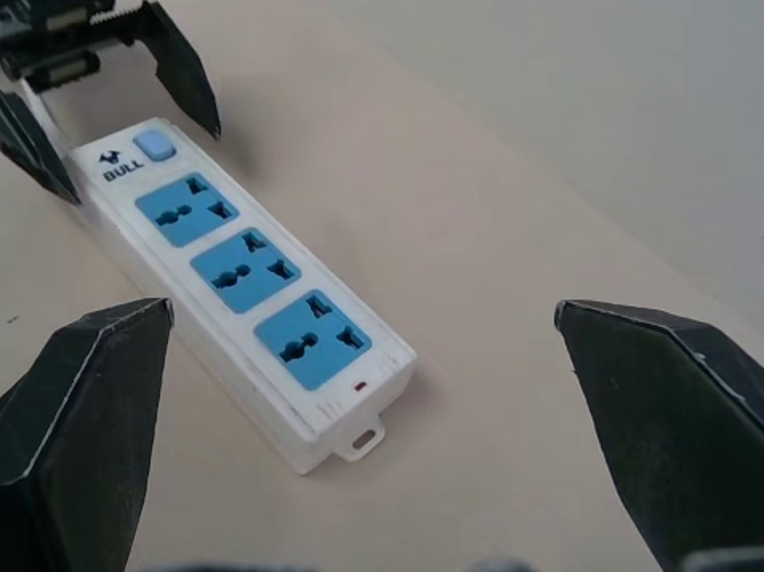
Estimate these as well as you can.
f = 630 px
For my lab report, what is the width of the power strip located at (303, 356) in m? A rough figure will do. Tell me briefly.
Looks like 0.06 metres.
Can you tell how far the power strip located at (303, 356) is from the camera in m? A rough figure will do. Answer in a sentence.
That's 0.24 metres.
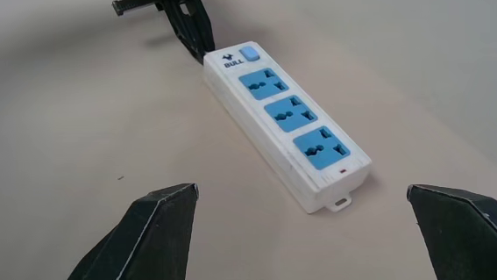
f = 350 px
Can you tell how far the power strip located at (316, 159) is from the camera in m? A rough figure will do. Answer in a sentence.
That's 0.25 metres.
